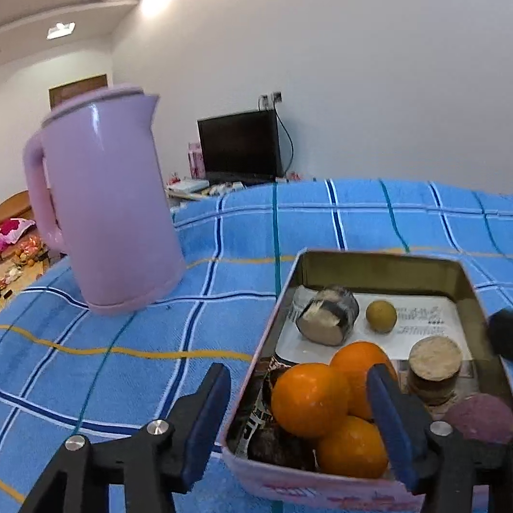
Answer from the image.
distance from the pink rectangular tin at x=318, y=484 to the small yellow-green fruit at x=381, y=316? No need to be exact. Reply in plain English. Just about 0.15 metres.
The small yellow-green fruit: how wide? No need to be exact. Reply in plain English. My estimate is 0.03 metres.
Identify whichever of the small yellow-green fruit and the purple round vegetable lies farther from the camera. Reply in plain English. Probably the small yellow-green fruit.
Estimate the distance that separates the purple round vegetable at x=482, y=417 and the tall lilac kettle at x=105, y=202. No need to be exact. Reply in plain English. About 0.32 metres.
Please tell me whether the tall lilac kettle or the television is farther from the camera. Reply in plain English. The television lies farther out.
